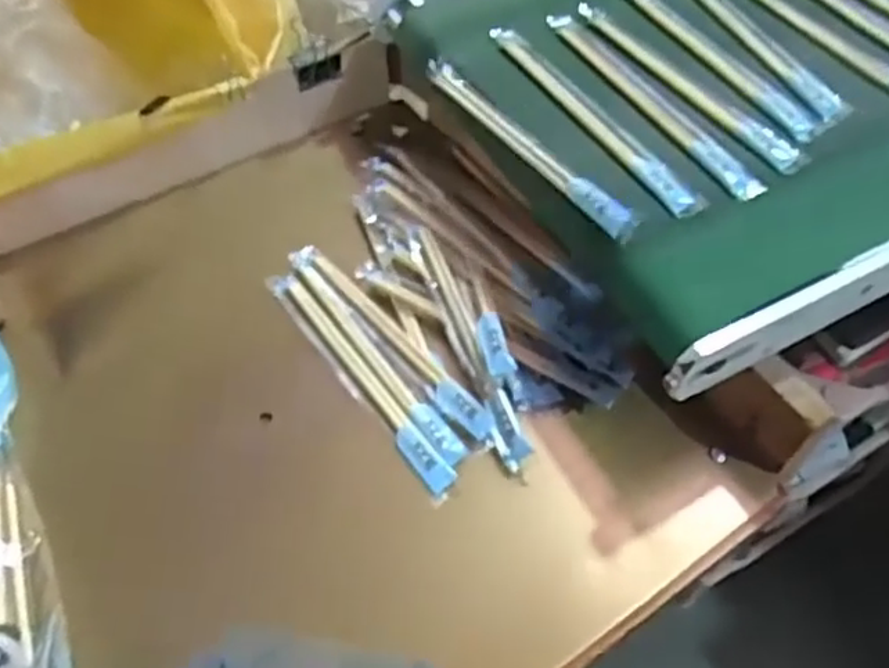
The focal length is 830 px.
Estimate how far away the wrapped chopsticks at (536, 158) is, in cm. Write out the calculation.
Edges: (430, 60), (631, 234)
True size ≈ 18.8 cm
Size in the image = √((631 − 430)² + (234 − 60)²) = 266 px
Distance = focal length × true size ÷ size in the image = 830 × 18.8 ÷ 266 = 58.7 cm
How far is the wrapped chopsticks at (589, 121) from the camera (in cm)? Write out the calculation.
Edges: (494, 28), (694, 213)
True size ≈ 20.0 cm
Size in the image = √((694 − 494)² + (213 − 28)²) = 272 px
Distance = focal length × true size ÷ size in the image = 830 × 20.0 ÷ 272 = 61.0 cm
